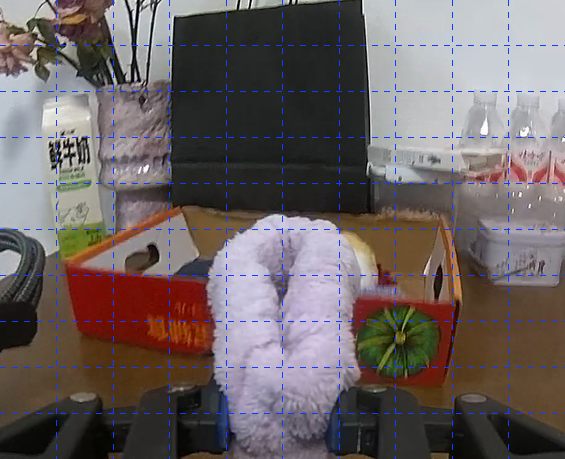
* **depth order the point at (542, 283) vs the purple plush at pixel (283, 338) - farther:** The point at (542, 283)
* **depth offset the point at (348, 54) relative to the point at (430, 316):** 20.5cm
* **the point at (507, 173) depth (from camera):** 54.6cm
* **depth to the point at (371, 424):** 8.9cm
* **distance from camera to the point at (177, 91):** 57.1cm
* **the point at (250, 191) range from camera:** 57.5cm
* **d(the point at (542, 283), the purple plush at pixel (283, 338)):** 48.6cm
